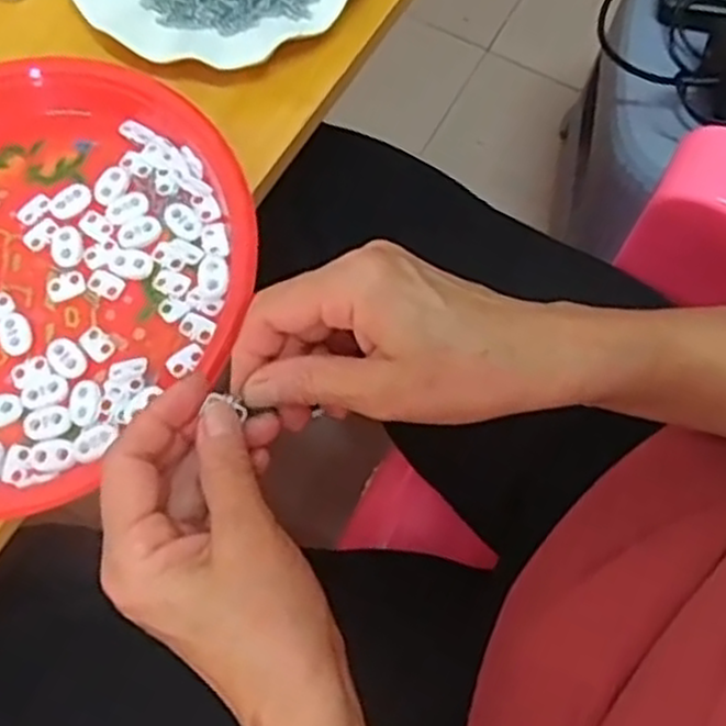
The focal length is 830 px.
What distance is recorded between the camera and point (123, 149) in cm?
45.0

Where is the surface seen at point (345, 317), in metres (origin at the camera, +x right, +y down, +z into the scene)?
(-0.006, -0.018, 0.319)

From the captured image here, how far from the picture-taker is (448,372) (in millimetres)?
311

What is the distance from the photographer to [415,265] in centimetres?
32.6

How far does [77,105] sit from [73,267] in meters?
0.097

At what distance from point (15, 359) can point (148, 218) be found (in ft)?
0.316

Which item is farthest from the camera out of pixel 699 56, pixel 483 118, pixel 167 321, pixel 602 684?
pixel 483 118

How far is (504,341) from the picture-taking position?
0.311m

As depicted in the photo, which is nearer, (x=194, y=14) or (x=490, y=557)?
(x=194, y=14)

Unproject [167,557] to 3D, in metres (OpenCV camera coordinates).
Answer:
(-0.069, 0.069, 0.299)

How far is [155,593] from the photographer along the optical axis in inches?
11.62

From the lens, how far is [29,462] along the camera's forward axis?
0.401 metres

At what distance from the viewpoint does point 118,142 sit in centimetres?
45.2

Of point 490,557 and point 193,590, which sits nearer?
point 193,590

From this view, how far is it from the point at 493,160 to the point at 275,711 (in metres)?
0.804

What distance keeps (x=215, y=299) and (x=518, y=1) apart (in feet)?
2.707

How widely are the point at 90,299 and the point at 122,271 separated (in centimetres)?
2.1

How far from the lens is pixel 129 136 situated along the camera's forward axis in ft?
1.485

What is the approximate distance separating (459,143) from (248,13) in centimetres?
55.7

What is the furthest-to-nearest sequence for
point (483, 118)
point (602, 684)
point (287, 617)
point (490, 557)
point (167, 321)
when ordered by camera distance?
point (483, 118), point (490, 557), point (167, 321), point (602, 684), point (287, 617)

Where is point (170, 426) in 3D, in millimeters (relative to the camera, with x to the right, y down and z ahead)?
(-74, 24, 324)

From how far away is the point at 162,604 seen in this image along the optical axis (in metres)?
0.295
